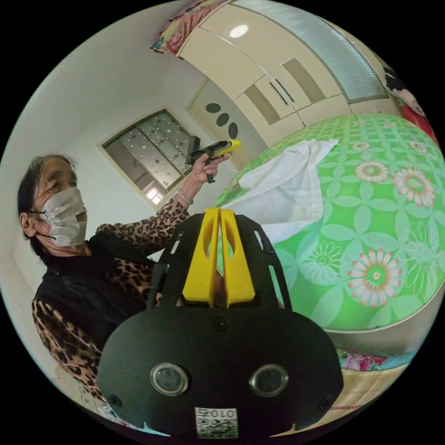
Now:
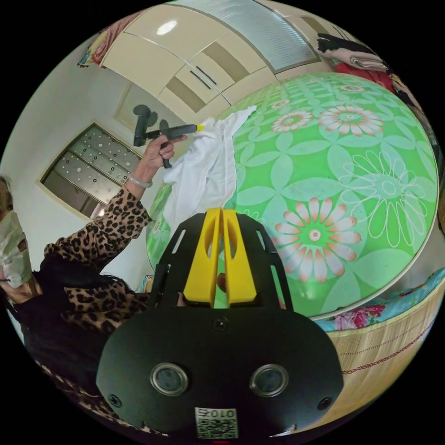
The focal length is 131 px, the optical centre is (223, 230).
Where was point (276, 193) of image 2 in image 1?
[357, 237]
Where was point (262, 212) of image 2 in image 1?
[344, 248]
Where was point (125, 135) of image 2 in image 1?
[194, 128]
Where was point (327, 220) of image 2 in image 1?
[385, 267]
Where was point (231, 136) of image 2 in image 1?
[315, 165]
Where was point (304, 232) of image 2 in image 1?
[370, 272]
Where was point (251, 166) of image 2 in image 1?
[337, 204]
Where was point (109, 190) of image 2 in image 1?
[168, 174]
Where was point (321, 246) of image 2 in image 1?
[378, 284]
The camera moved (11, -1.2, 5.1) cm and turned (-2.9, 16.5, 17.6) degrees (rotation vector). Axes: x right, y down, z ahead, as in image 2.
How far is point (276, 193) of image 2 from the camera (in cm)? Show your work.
In image 1: (357, 237)
Lens distortion: too large to triangulate
Depth ≈ 19.1 cm
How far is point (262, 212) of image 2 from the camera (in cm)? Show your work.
In image 1: (344, 248)
Lens distortion: too large to triangulate
Depth ≈ 19.6 cm
